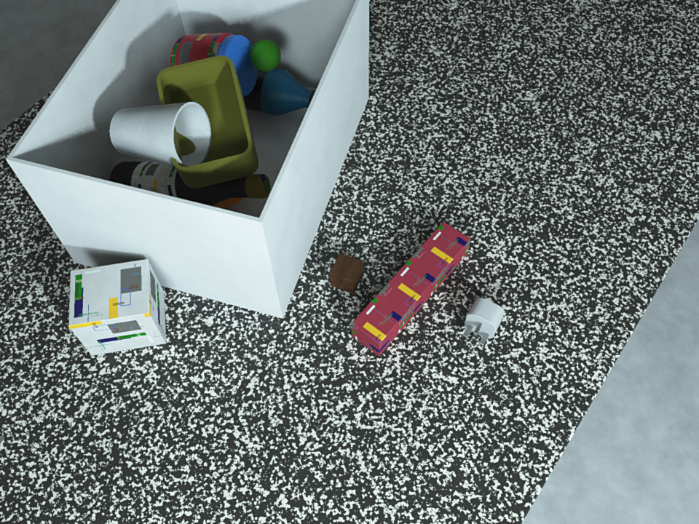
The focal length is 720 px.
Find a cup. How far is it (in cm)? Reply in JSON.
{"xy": [157, 130], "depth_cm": 82.9}
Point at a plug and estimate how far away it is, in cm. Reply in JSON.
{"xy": [483, 319], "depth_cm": 87.0}
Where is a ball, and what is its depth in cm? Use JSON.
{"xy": [265, 55], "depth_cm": 97.6}
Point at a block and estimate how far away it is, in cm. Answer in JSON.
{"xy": [346, 273], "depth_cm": 91.9}
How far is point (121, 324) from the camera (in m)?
0.847
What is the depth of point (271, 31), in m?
1.056
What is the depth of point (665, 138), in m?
1.068
